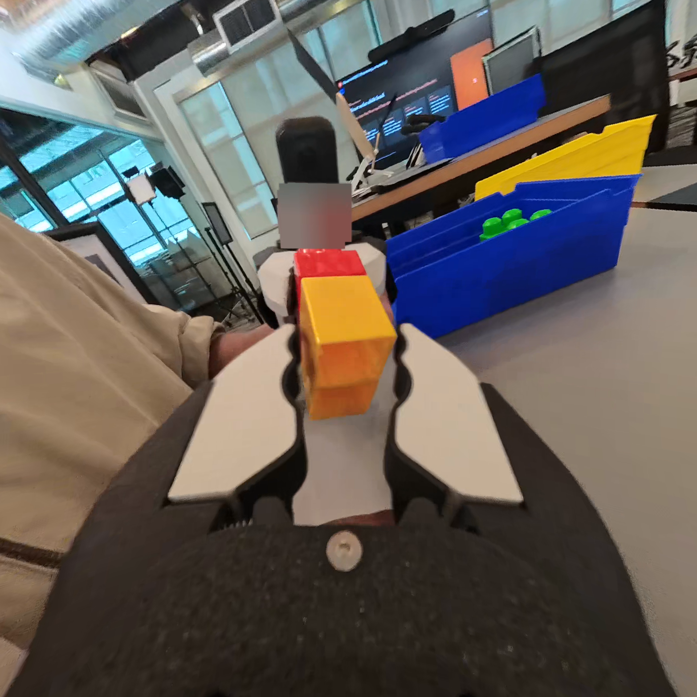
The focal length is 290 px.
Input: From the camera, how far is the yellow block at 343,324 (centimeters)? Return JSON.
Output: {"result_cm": 11.1}
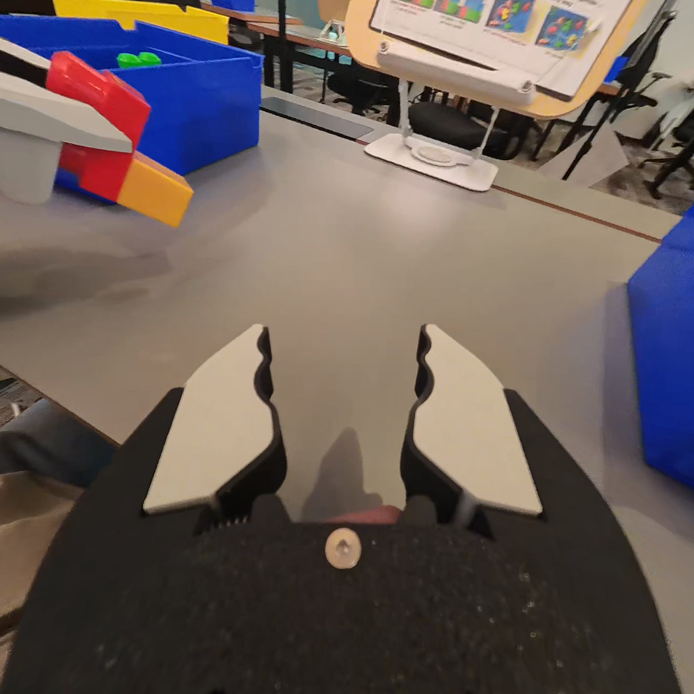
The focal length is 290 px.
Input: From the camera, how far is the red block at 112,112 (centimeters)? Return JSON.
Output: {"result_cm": 16.5}
